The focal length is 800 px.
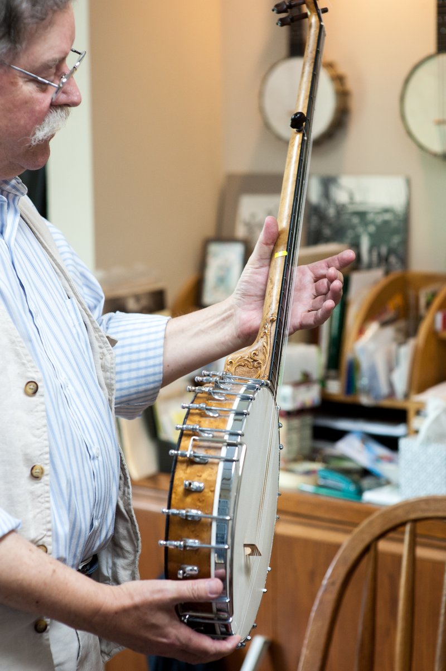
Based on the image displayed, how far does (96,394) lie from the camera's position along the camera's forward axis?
1.10 metres

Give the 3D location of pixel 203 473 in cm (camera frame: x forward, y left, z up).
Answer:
(85, 2, -15)

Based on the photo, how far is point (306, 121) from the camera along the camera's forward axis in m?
1.19

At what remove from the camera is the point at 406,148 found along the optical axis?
2717 millimetres

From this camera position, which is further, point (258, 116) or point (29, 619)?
point (258, 116)

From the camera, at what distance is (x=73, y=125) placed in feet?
8.02

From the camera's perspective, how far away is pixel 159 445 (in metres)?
2.50

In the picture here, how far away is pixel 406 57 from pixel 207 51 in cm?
73

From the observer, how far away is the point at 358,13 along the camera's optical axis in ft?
9.04

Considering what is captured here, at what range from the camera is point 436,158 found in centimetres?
266

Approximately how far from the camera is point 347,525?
2.15m

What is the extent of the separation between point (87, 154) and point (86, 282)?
126 cm

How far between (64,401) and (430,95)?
1.97 metres

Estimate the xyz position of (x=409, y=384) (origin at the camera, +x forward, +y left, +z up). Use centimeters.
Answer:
(241, -56, -15)

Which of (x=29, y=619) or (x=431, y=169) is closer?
(x=29, y=619)

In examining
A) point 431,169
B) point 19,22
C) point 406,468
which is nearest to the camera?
point 19,22

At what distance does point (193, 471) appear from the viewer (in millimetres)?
861

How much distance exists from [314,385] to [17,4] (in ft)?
5.63

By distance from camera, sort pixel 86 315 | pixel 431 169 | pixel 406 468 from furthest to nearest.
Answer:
1. pixel 431 169
2. pixel 406 468
3. pixel 86 315

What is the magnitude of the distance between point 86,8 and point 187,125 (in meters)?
0.63

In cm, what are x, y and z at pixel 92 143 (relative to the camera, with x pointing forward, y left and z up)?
(244, 40, 58)

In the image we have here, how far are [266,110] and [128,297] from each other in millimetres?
890
